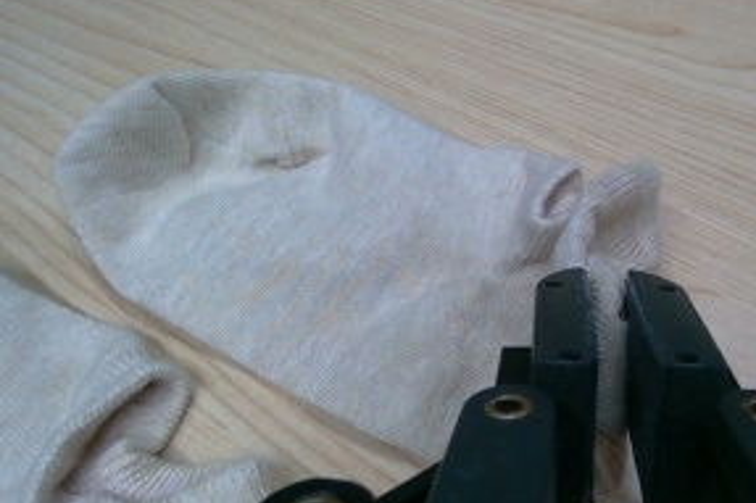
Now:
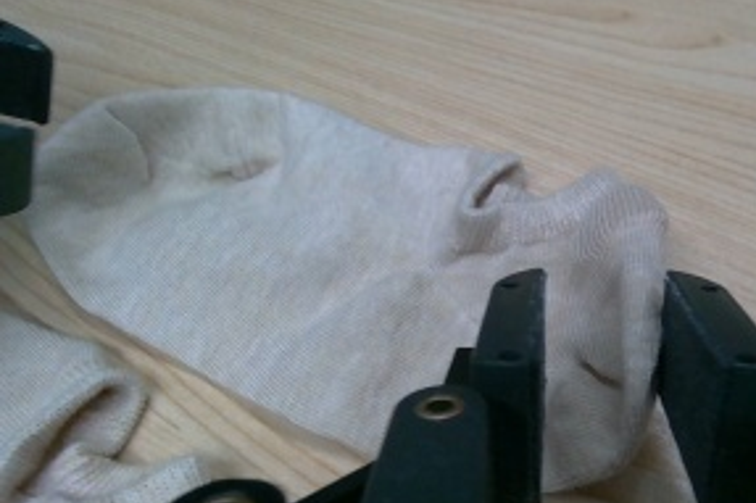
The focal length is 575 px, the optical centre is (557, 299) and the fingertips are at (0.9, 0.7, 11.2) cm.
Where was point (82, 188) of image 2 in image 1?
[122, 167]
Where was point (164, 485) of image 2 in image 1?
[224, 490]
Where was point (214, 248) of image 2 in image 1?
[267, 240]
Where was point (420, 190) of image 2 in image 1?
[477, 192]
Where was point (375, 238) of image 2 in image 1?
[436, 239]
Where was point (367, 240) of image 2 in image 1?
[428, 241]
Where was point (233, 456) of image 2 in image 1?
[285, 460]
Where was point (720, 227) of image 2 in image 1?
out of view
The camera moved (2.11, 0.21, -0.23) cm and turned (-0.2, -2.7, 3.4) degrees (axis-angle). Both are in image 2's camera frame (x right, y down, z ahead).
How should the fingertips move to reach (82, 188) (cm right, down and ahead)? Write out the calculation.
Match in image 1: (122, 167)
Lens distortion: small
With the camera's turn undone = (122, 167) rotated by (0.2, 2.7, -3.4) degrees = (156, 194)
Shift in x = 156 − 82 = 74 px
Pixels from centre = 156 − 557 = -401 px
Depth = (focal length × move right − pixels from centre × move ahead) / shift = (575 × 2.11 − (-401) × (-0.23)) / 74 = (1213.25 − 92.23) / 74 = 1121.02 / 74 = 15.1 cm
Right of the camera ≈ -12.6 cm
Down from the camera ≈ -3.0 cm
Offset = (right, down, depth) − fingertips = (-12.6, -3.0, 15.1) − (0.9, 0.7, 11.2) = (-13.5, -3.7, 3.9) cm
Between the fingers? no
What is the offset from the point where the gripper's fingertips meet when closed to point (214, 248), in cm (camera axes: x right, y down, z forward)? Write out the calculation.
Match in image 1: (267, 240)
Lens distortion: small
With the camera's turn undone = (267, 240) rotated by (0.2, 2.7, -3.4) degrees = (297, 255)
Shift in x = 297 − 214 = 83 px
Pixels from centre = 297 − 557 = -260 px
Depth = (focal length × move right − pixels from centre × move ahead) / shift = (575 × 2.11 − (-260) × (-0.23)) / 83 = (1213.25 − 59.8) / 83 = 1153.45 / 83 = 13.9 cm
Right of the camera = (x − centre x) × depth / focal length = (214 − 557) × 13.9 / 575 = -8.3 cm
Down from the camera = (y − centre y) × depth / focal length = (248 − 299) × 13.9 / 575 = -1.2 cm
Offset = (right, down, depth) − fingertips = (-8.3, -1.2, 13.9) − (0.9, 0.7, 11.2) = (-9.2, -1.9, 2.7) cm
Between the fingers? no
